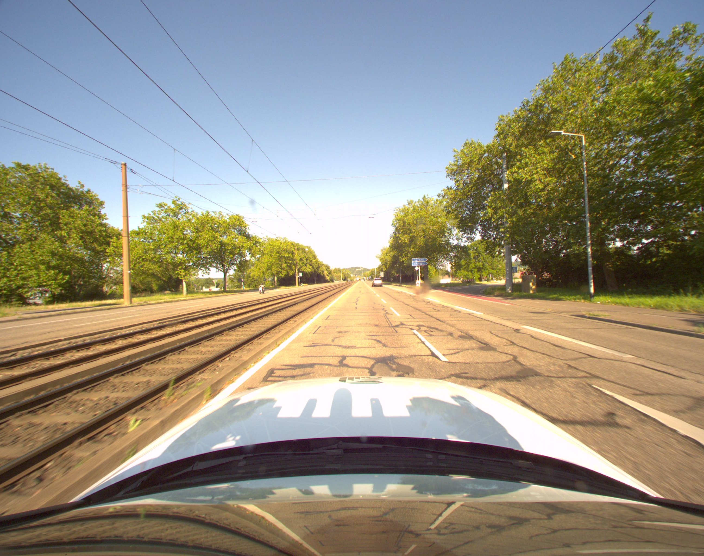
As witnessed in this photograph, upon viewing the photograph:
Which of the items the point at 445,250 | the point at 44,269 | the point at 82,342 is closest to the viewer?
the point at 82,342

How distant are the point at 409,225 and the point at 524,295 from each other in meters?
30.5

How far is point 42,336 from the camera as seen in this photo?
8.89m

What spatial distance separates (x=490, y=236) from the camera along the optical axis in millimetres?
36578

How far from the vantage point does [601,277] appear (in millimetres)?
21891

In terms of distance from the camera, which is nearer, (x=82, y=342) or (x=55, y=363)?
(x=55, y=363)

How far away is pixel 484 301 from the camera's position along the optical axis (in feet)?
55.5

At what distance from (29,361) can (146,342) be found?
210cm

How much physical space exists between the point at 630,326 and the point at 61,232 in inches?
1857

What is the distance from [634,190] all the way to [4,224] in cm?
5206

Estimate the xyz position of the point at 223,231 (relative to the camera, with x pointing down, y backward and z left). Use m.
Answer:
(-6.89, -41.13, 20.85)

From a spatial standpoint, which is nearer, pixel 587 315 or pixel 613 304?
pixel 587 315

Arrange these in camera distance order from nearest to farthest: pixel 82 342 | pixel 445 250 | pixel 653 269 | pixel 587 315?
pixel 82 342 → pixel 587 315 → pixel 653 269 → pixel 445 250

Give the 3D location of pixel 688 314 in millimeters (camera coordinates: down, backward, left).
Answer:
(1229, -8579, -10789)

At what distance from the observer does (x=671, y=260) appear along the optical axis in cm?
1508

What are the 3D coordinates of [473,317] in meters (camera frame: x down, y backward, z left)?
(1.56, -10.12, -4.48)

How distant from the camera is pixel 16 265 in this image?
26906 mm

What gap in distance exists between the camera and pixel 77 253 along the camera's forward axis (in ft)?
104

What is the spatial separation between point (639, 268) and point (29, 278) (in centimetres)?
5544

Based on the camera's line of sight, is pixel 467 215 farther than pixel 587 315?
Yes

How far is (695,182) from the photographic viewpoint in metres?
9.32

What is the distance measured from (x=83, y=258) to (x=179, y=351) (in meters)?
37.4

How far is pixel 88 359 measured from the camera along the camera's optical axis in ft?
19.3
